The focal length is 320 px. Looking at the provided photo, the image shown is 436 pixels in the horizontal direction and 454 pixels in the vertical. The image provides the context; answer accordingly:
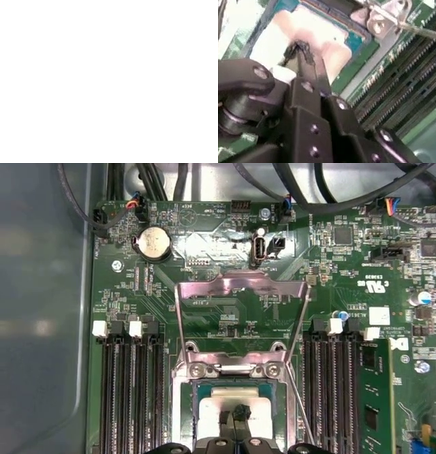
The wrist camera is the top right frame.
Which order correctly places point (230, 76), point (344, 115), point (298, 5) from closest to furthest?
point (230, 76), point (344, 115), point (298, 5)

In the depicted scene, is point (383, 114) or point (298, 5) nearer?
point (298, 5)

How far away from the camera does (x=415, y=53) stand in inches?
6.64

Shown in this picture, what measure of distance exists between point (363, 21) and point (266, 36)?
0.153 feet

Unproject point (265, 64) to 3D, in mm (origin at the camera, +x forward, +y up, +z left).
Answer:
(157, 8, 31)

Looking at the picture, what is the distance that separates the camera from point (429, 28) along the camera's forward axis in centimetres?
16.2

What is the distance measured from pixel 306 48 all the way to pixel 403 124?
0.259ft

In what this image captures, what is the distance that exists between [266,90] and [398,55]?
83 mm

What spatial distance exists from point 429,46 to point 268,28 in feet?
0.266

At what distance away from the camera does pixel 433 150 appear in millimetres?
187

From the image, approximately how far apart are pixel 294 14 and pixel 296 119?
0.066 metres

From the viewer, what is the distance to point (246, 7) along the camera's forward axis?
0.148 metres

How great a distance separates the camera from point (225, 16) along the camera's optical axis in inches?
5.86

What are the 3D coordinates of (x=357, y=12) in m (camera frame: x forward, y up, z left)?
(0.153, 0.033, -0.014)

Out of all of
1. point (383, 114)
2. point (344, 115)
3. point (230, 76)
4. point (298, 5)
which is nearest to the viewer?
point (230, 76)

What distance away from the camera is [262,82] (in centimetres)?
10.9

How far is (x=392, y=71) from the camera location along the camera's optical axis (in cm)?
17.3

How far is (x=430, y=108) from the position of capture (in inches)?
7.38

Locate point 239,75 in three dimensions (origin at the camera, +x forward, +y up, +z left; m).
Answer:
(0.105, 0.002, 0.030)

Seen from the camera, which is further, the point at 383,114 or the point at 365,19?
the point at 383,114

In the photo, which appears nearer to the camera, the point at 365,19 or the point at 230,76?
the point at 230,76

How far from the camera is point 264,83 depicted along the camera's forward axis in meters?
0.110

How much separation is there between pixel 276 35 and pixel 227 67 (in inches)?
1.93
